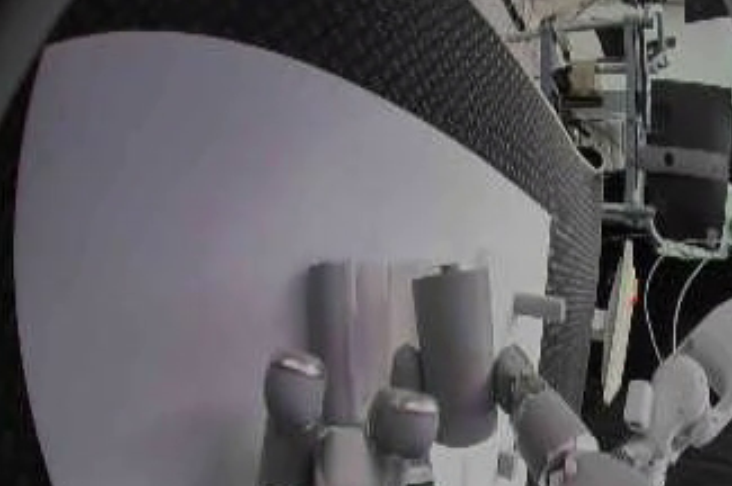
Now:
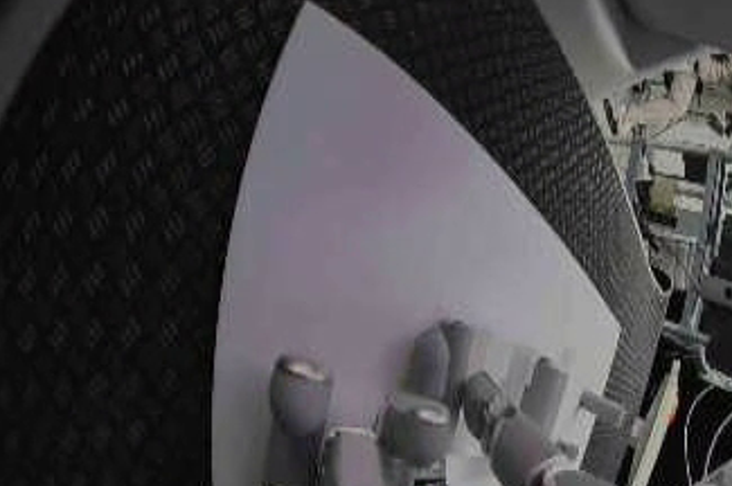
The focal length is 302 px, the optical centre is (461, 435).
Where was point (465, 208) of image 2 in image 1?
[289, 138]
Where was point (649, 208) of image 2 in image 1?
[571, 94]
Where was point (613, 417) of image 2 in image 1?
[557, 312]
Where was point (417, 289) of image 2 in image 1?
[248, 258]
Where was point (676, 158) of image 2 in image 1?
[590, 37]
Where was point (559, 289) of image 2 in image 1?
[456, 190]
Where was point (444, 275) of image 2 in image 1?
[281, 227]
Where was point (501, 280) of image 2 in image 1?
[365, 202]
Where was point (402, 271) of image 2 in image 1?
[221, 247]
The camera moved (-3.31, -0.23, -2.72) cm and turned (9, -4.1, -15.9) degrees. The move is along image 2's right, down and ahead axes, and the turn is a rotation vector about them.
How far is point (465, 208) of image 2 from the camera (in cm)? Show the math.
Match in image 1: (289, 138)
Lens distortion: too large to triangulate
Depth ≈ 12.1 cm
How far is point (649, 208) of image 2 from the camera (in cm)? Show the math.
Match in image 1: (571, 94)
Lens distortion: too large to triangulate
Depth ≈ 95.9 cm
